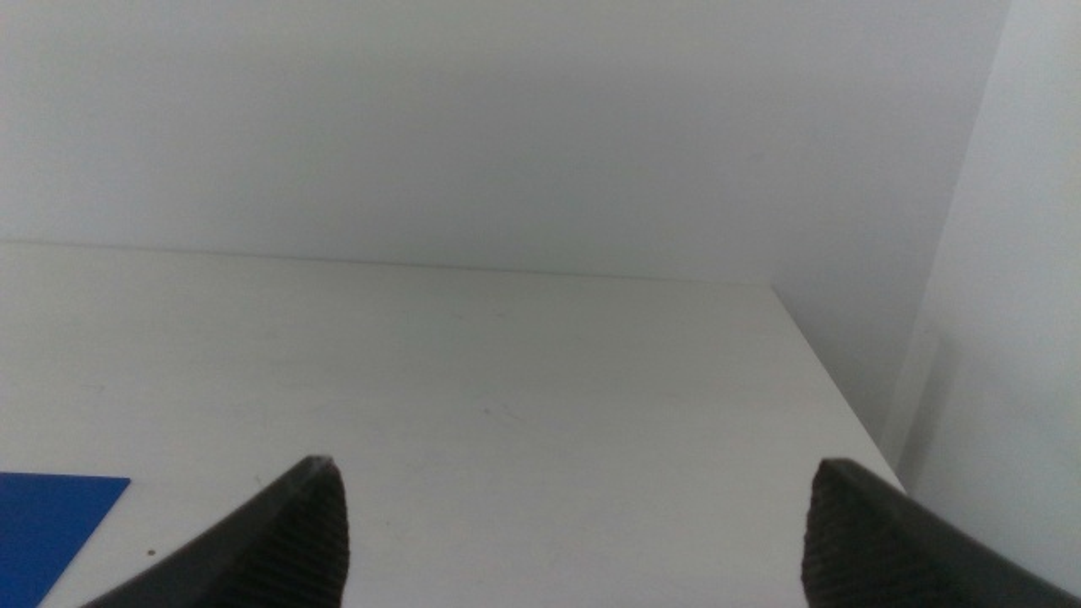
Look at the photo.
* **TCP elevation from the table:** 170 mm
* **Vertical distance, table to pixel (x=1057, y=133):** 163 mm
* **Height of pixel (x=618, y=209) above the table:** 62 mm
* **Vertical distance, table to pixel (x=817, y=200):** 78 mm
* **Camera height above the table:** 248 mm
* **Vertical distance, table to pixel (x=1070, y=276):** 83 mm
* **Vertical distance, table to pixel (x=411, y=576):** 0 mm
